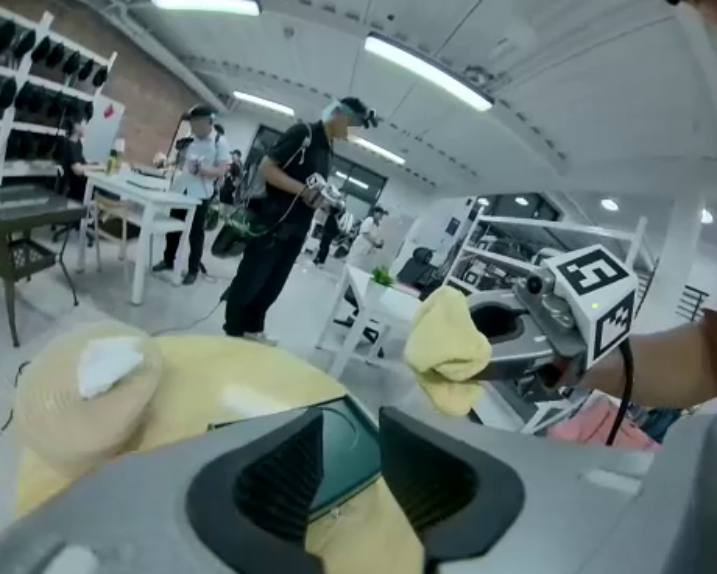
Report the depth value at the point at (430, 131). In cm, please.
342.4 centimeters, roughly.
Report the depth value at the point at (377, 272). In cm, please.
117.6 centimeters, roughly.
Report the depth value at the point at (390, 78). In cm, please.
246.1 centimeters, roughly.
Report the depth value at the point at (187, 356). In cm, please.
40.9 centimeters, roughly.
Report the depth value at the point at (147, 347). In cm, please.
26.5 centimeters, roughly.
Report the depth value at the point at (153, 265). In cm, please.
192.9 centimeters, roughly.
